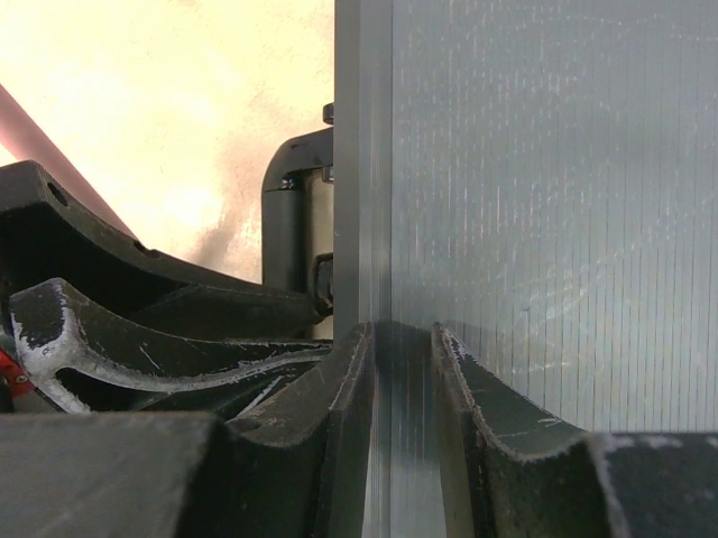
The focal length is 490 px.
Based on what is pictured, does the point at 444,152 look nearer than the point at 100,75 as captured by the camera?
Yes

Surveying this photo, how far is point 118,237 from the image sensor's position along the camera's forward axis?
0.510 feet

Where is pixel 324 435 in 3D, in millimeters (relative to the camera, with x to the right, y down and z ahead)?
(-5, 24, 71)

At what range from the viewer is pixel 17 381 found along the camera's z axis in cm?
10.8

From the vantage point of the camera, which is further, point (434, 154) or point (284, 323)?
point (284, 323)

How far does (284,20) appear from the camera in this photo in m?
0.260

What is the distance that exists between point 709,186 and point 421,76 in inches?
3.57

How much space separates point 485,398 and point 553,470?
0.160 feet

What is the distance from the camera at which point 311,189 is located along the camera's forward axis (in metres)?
0.247

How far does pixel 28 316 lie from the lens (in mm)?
104

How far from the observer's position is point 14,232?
128 millimetres

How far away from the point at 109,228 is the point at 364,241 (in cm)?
7.7

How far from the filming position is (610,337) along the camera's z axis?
13.8 centimetres

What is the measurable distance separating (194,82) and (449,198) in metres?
0.188

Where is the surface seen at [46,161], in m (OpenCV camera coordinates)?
(-0.113, -0.039, 0.188)

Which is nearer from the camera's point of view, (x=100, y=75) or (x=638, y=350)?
(x=638, y=350)

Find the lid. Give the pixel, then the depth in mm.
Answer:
(650, 202), 134 mm

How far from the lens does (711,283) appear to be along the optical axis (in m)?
0.133
